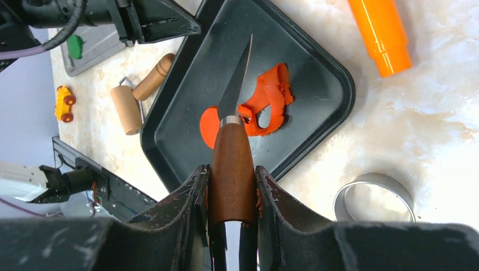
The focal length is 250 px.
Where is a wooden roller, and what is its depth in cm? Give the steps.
Position in the image: (125, 103)
Endpoints: (119, 85), (137, 132)
Size in pixels = sqrt((137 - 119)**2 + (132 - 85)**2) = 50 px
True size ~ 10.0 cm
Depth = focal length * true size / size in pixels = 250 * 10.0 / 50 = 50.0 cm
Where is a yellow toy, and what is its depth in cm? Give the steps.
Position in the image: (65, 98)
Endpoints: (64, 122), (67, 87)
Size in pixels = sqrt((67 - 64)**2 + (122 - 87)**2) = 35 px
True size ~ 10.2 cm
Depth = focal length * true size / size in pixels = 250 * 10.2 / 35 = 72.9 cm
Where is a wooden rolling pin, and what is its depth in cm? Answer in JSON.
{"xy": [150, 84], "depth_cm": 41.2}
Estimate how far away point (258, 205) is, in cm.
10.6
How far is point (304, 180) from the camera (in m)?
0.303
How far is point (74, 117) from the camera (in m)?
0.711
